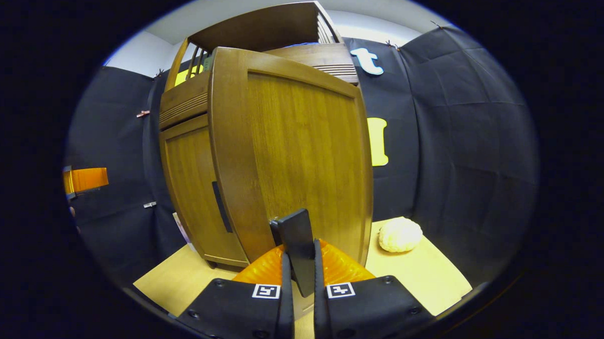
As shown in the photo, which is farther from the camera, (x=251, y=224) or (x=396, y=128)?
(x=396, y=128)

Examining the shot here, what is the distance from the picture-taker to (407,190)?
3.321 feet

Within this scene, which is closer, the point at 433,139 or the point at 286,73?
the point at 286,73

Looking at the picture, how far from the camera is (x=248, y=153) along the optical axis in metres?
0.120

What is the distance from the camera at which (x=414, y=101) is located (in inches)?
34.48

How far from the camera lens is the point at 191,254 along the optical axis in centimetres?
56.6

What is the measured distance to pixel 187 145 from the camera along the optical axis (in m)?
0.329

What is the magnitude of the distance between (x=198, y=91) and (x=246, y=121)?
13.61 inches

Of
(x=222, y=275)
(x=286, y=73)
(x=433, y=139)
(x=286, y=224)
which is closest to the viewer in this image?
(x=286, y=224)

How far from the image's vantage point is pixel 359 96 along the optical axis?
279 mm

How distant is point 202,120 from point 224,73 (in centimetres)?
28.4

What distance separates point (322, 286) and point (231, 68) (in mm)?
185

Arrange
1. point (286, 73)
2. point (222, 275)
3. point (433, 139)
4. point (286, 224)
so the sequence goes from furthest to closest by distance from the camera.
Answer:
point (433, 139)
point (222, 275)
point (286, 73)
point (286, 224)

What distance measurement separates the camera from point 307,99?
181 millimetres

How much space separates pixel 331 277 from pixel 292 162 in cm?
12.7

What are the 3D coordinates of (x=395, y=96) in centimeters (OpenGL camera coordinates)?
(64.7, 58.0, -87.2)

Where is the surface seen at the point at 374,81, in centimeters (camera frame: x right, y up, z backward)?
(48.6, 67.2, -84.4)

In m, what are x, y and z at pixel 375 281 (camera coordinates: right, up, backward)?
(0.040, -0.069, -0.060)

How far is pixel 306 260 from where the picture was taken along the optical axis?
0.392ft

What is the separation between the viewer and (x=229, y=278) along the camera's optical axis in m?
0.443

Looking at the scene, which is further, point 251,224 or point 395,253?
point 395,253

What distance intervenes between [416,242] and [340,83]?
663 mm

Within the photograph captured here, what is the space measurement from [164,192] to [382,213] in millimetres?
1499
